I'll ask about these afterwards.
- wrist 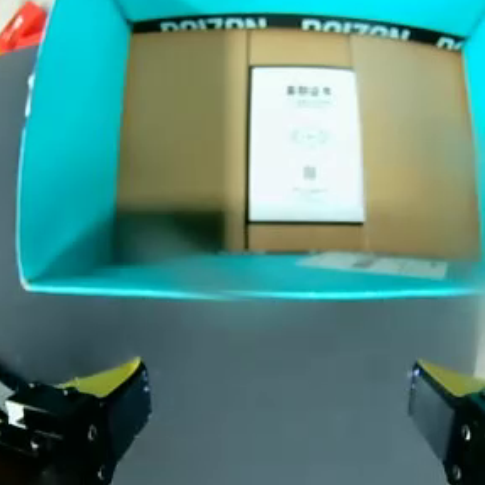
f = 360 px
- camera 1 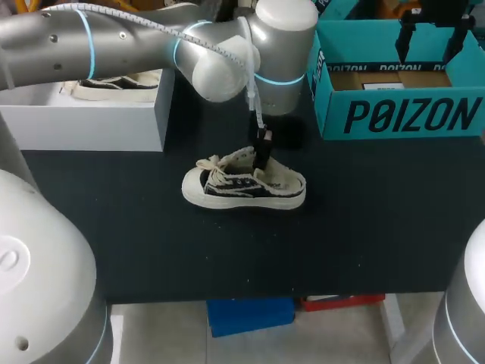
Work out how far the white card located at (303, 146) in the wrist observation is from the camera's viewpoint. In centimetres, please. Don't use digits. thirty-five centimetres
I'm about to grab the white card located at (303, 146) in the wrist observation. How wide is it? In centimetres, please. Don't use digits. eleven centimetres
